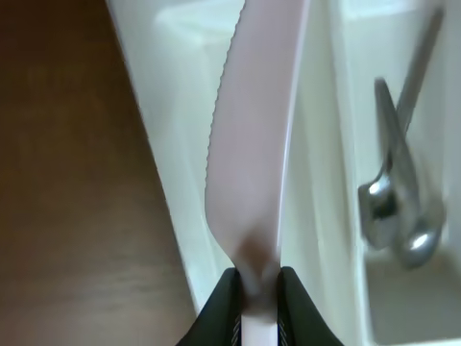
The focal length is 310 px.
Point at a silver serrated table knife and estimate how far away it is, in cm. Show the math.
Position in the image: (247, 144)
Edges: (207, 166), (284, 173)
Apparent size = sqrt((284 - 207)**2 + (173 - 166)**2) = 77 px
Real size ~ 2.0 cm
Depth = focal length * real size / apparent size = 310 * 2.0 / 77 = 8.1 cm
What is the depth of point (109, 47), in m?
0.18
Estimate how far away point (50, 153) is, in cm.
20.5
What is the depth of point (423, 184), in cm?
19.8
